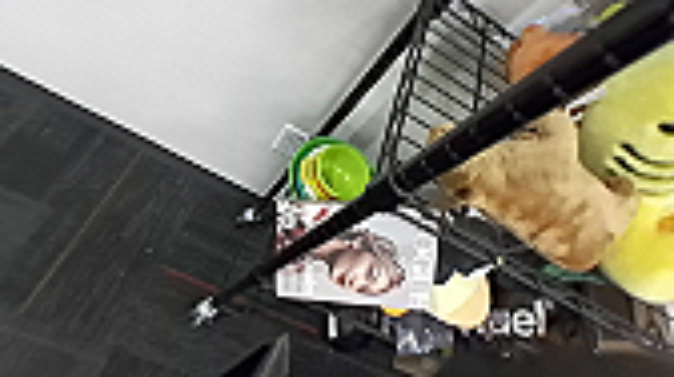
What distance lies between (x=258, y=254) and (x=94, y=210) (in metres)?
0.520

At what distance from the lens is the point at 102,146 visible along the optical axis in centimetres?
116.1

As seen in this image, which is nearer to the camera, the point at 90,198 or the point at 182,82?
the point at 182,82

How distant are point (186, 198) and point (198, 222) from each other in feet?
0.307

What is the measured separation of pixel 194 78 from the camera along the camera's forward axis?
0.748 metres

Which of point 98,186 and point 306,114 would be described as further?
point 98,186

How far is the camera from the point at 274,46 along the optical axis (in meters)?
0.628

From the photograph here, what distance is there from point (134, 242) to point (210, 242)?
226 mm

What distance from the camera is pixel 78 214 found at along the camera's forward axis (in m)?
1.059

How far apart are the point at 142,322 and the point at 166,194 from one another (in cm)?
40.7

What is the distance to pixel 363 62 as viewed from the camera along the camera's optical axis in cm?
61.1

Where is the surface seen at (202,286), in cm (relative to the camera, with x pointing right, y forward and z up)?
(-41.2, 114.1, -28.1)

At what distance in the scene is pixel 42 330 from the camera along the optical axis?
92.1 cm

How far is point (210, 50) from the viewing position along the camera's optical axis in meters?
0.675

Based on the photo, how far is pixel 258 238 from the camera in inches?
50.51

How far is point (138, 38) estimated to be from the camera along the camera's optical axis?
698 millimetres

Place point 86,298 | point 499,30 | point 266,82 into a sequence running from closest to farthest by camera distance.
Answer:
1. point 499,30
2. point 266,82
3. point 86,298

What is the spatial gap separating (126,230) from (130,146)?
29.4 centimetres

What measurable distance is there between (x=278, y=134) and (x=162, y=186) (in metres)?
0.596

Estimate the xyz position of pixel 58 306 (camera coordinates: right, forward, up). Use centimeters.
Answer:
(-73.4, 95.6, -29.0)

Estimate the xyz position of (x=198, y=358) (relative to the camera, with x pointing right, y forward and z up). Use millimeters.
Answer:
(-396, 1061, -476)

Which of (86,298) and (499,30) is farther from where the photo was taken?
(86,298)

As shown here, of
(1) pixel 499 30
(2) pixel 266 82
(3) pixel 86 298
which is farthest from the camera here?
(3) pixel 86 298
